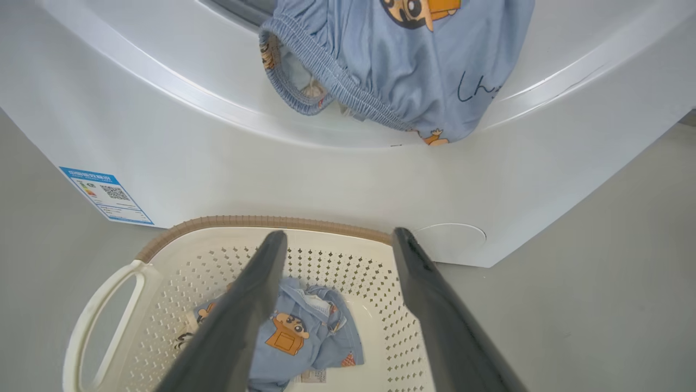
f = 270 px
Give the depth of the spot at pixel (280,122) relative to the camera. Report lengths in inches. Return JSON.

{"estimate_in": 9.3}

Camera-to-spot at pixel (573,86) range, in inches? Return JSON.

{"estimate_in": 7.4}

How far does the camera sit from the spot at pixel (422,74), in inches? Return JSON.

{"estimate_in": 5.9}

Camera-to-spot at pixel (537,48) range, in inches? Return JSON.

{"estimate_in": 7.1}

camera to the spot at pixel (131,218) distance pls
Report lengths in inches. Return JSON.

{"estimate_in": 13.6}

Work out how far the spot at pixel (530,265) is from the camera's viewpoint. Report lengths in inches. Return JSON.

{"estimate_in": 17.6}

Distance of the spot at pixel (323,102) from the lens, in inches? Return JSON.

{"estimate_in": 8.1}

